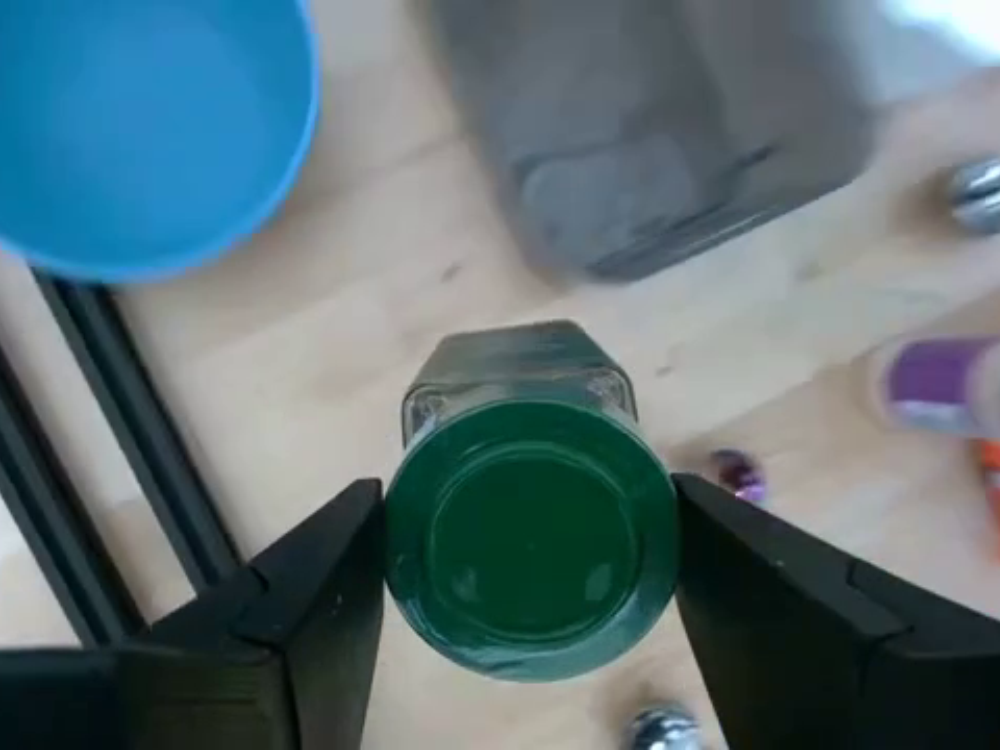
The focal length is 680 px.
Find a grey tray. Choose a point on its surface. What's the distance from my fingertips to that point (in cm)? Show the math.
Where the fingertips would meet: at (520, 500), depth ≈ 11.0 cm
Grey tray: at (661, 126), depth ≈ 32.9 cm
Forward = object depth − fingertip depth = 32.9 − 11.0 = 21.9 cm
Right of the fingertips ≈ 9.0 cm
Down from the fingertips ≈ -14.5 cm
Total distance = √(forward² + right² + down²) = √(21.9² + 9.0² + (-14.5)²) = 27.8 cm
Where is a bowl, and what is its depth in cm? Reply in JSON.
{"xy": [98, 126], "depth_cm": 28.0}
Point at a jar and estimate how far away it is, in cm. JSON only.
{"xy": [530, 530], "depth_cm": 9.1}
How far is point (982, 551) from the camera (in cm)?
35.6
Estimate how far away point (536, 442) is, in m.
0.09
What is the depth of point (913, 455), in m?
0.35
